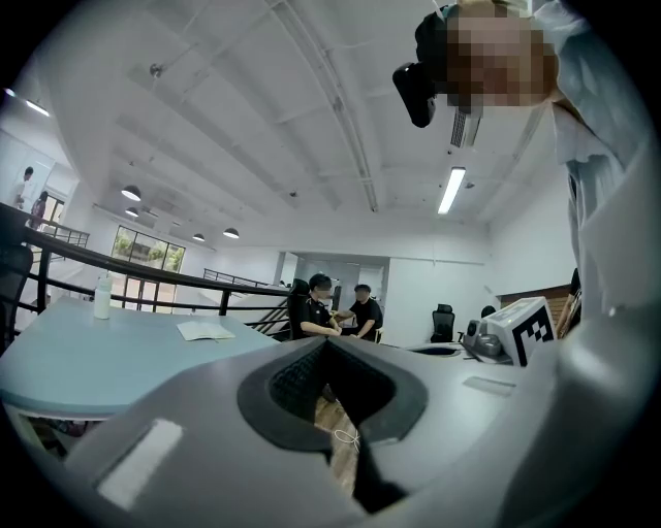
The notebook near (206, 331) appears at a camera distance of 0.70 m.
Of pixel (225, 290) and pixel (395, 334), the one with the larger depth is pixel (395, 334).
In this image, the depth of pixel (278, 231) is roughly 5.34 m.
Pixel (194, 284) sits 1.00 m from the camera.
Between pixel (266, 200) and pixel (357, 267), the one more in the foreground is pixel (266, 200).
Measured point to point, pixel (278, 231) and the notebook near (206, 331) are 4.95 m apart.
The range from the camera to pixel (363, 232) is 4.13 m.
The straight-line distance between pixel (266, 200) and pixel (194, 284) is 4.50 m.
